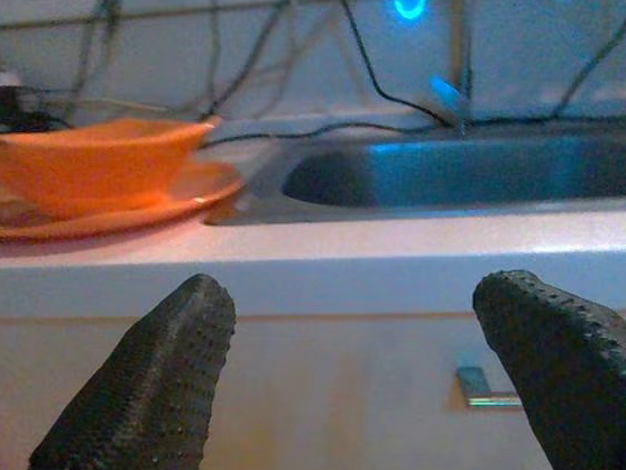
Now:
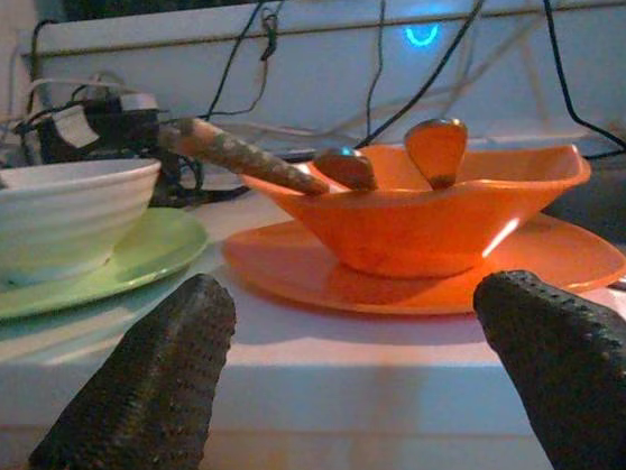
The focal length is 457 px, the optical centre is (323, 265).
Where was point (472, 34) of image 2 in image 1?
[292, 18]
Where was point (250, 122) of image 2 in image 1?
[110, 99]
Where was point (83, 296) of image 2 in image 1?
out of view
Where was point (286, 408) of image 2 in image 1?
out of view
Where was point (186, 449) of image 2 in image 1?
on the gripper
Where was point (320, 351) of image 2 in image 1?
out of view
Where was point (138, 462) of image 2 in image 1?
on the gripper
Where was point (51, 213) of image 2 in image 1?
out of view
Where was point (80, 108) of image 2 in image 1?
out of view
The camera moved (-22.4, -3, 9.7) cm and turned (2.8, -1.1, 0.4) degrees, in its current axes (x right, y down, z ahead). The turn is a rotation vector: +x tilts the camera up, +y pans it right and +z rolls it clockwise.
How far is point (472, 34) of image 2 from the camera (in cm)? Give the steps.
Same point in image 1: (292, 18)
Lens distortion: small
Corrected for the turn = (292, 18) rotated by (-2.8, 1.1, -0.4) degrees = (300, 47)
Disparity in x = 300 - 472 = -172 px
Pixels from centre = 300 - 323 = -23 px
Depth = (focal length * move right - pixels from centre * move ahead) / disparity = (457 * (-22.4) - (-23) * 9.7) / (-172) = (-10236.8 - (-223.1)) / (-172) = -10013.7 / (-172) = 58.2 cm
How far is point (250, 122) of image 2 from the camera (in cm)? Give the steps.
Same point in image 1: (110, 99)
Lens distortion: small
Corrected for the turn = (110, 99) rotated by (-2.8, 1.1, -0.4) degrees = (123, 127)
Disparity in x = 123 - 250 = -127 px
Pixels from centre = 123 - 323 = -200 px
Depth = (focal length * move right - pixels from centre * move ahead) / disparity = (457 * (-22.4) - (-200) * 9.7) / (-127) = (-10236.8 - (-1940)) / (-127) = -8296.8 / (-127) = 65.3 cm
